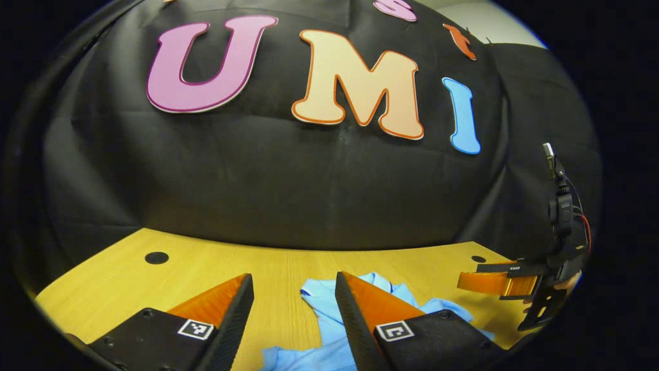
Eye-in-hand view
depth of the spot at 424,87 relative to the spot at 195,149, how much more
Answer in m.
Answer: Measured from the camera, the spot at 424,87 sits behind the spot at 195,149 by 0.098 meters.
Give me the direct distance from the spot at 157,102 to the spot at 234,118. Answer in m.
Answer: The actual distance between the spot at 157,102 and the spot at 234,118 is close to 0.203 meters.
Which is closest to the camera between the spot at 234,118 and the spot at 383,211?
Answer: The nearer to the camera, of the spot at 234,118 and the spot at 383,211, is the spot at 234,118.
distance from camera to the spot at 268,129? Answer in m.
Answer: The spot at 268,129 appears at a camera distance of 0.368 meters.
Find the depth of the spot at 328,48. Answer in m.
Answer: Seen from the camera, the spot at 328,48 lies at a depth of 0.368 meters.
